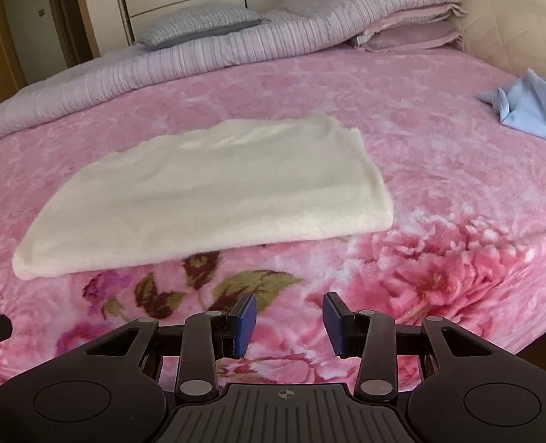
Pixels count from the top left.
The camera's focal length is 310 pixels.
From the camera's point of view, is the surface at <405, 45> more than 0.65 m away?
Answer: Yes.
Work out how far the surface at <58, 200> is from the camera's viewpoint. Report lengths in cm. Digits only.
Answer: 38.2
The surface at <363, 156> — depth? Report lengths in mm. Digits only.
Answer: 346
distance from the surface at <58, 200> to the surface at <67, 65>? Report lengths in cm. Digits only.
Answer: 291.8
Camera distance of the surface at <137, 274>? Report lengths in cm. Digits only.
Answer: 30.0
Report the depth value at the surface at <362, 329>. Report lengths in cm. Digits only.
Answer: 9.4
